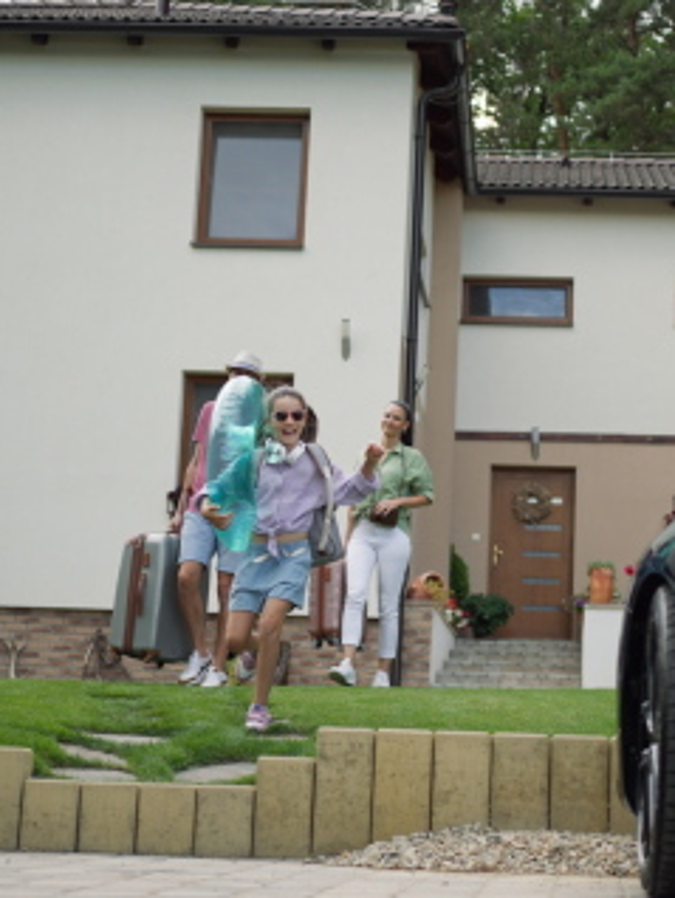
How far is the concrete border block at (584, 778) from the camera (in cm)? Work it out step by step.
Edge pixels: (580, 735), (578, 832)
Physical size: about 34.4 cm
Size in pixels = sqrt((580 - 578)^2 + (832 - 735)^2) = 97 px
Focal length: about 1640 px
Distance from the camera = focal length * physical size / size in pixels = 1640 * 34.4 / 97 = 581.6 cm
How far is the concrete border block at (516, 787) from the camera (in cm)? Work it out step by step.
Edge pixels: (520, 733), (519, 829)
Physical size: about 34.1 cm
Size in pixels = sqrt((520 - 519)^2 + (829 - 733)^2) = 96 px
Distance from the camera = focal length * physical size / size in pixels = 1640 * 34.1 / 96 = 582.5 cm
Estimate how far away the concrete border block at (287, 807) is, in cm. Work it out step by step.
Edge pixels: (285, 757), (282, 859)
Physical size: about 36.3 cm
Size in pixels = sqrt((285 - 282)^2 + (859 - 757)^2) = 102 px
Distance from the camera = focal length * physical size / size in pixels = 1640 * 36.3 / 102 = 583.6 cm
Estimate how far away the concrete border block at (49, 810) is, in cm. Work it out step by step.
Edge pixels: (49, 779), (49, 851)
Physical size: about 25.5 cm
Size in pixels = 851 - 779 = 72 px
Distance from the camera = focal length * physical size / size in pixels = 1640 * 25.5 / 72 = 580.8 cm
